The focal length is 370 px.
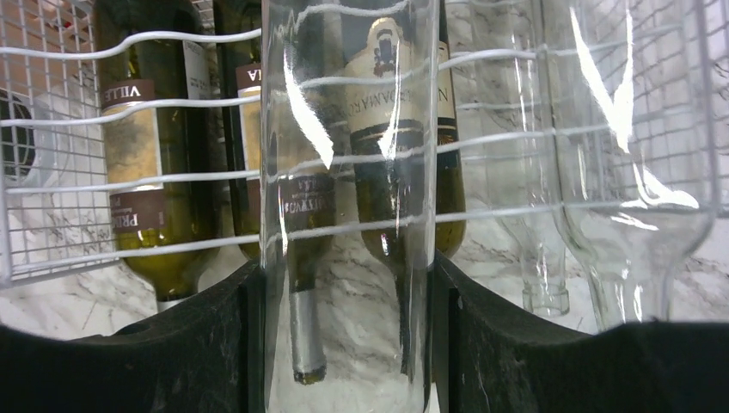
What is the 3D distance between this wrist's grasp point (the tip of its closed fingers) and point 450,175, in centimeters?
11.2

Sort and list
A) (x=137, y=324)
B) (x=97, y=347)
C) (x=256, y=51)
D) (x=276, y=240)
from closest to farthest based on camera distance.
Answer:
1. (x=97, y=347)
2. (x=137, y=324)
3. (x=276, y=240)
4. (x=256, y=51)

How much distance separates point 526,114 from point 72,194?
0.409 m

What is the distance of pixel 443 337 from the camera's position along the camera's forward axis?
0.335ft

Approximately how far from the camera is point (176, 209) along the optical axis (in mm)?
253

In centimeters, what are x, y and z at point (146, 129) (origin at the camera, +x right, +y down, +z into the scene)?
(-14.6, -5.3, 24.6)

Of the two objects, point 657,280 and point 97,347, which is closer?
point 97,347

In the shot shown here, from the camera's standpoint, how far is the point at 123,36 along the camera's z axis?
251mm

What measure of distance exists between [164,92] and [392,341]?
0.228m

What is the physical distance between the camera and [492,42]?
30.3 centimetres

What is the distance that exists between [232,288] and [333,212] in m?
0.045

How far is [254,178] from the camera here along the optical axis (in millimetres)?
238

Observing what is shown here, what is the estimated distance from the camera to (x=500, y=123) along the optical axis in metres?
0.301

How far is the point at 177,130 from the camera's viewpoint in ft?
0.840

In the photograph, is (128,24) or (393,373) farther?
(128,24)

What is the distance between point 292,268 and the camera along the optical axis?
0.429 ft

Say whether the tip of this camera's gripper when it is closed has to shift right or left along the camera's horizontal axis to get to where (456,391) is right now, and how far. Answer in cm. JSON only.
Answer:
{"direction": "right", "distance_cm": 2.6}

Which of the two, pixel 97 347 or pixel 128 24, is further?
pixel 128 24

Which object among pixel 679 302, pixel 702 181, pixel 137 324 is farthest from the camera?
pixel 679 302

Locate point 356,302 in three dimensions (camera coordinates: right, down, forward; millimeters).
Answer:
(-4, 33, 131)

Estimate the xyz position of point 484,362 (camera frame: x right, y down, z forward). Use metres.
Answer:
(0.021, 0.028, 0.067)

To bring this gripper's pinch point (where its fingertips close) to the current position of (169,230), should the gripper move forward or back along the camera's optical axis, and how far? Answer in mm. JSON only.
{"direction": "forward", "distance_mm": 100}

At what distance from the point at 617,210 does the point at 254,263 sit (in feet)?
0.508

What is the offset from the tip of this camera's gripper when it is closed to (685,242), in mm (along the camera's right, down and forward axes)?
(137, -5, 3)

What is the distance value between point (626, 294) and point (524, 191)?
14.6 cm

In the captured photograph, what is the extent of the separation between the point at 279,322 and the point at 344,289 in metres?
0.025

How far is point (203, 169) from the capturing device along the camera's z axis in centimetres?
27.0
